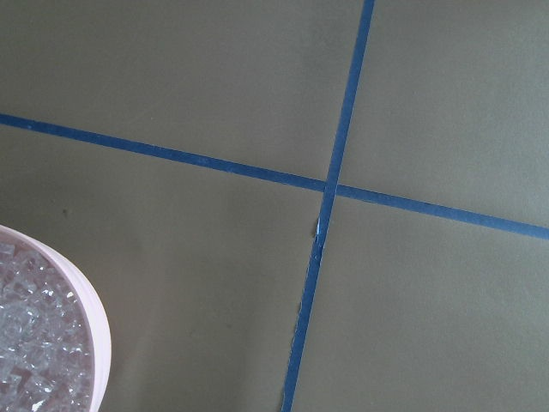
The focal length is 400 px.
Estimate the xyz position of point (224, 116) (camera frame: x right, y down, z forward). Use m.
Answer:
(-0.048, -0.084, 0.375)

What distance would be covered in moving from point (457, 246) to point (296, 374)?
18.3 cm

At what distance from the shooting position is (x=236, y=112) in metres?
0.375

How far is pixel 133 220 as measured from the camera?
1.193ft

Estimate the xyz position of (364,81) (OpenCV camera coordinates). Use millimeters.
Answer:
(85, -117, 377)

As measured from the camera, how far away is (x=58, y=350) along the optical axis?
0.304 meters

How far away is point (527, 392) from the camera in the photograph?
1.120 feet

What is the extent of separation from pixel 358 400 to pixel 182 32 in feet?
1.235

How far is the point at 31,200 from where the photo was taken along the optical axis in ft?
1.205

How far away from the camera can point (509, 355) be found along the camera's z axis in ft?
1.133

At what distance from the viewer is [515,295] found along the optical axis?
1.153 feet

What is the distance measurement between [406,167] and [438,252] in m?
0.082

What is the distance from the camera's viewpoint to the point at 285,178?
1.203ft

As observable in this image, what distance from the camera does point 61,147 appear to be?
1.225ft

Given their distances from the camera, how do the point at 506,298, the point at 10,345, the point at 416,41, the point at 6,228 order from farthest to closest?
the point at 416,41 → the point at 506,298 → the point at 10,345 → the point at 6,228

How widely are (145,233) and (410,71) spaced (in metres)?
0.291

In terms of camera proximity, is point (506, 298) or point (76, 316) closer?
point (76, 316)

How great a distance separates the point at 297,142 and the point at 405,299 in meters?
0.173

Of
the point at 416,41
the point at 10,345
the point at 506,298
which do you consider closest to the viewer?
the point at 10,345

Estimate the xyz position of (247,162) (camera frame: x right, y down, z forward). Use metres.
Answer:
(-0.026, -0.039, 0.369)

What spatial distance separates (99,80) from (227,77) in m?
0.123

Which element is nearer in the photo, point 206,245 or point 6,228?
point 6,228

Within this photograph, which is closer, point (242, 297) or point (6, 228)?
point (6, 228)
